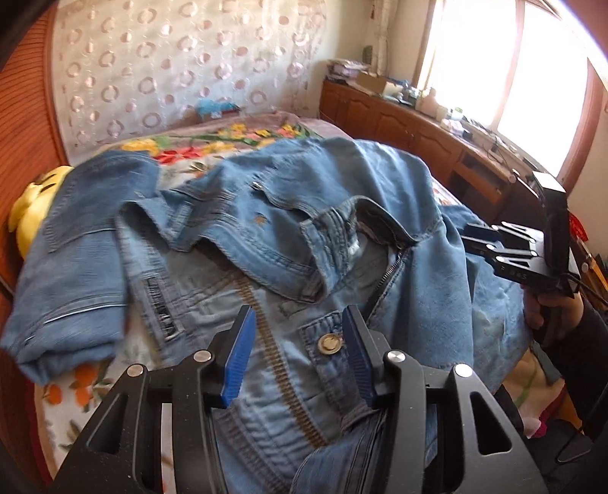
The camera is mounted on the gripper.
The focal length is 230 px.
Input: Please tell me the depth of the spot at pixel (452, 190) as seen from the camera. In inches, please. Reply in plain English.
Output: The spot at pixel (452, 190) is at a depth of 45.7in.
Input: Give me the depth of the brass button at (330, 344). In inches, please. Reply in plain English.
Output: The brass button at (330, 344) has a depth from the camera of 6.3in.
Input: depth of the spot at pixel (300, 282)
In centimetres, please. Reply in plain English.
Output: Seen from the camera, the spot at pixel (300, 282) lies at a depth of 19.3cm.
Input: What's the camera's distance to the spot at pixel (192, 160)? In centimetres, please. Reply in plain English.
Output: In this image, the depth of the spot at pixel (192, 160) is roughly 30.8cm.
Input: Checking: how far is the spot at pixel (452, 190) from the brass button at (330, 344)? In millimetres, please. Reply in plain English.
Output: Measured point to point, the spot at pixel (452, 190) and the brass button at (330, 344) are 1423mm apart.
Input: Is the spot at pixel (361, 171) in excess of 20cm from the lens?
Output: Yes.
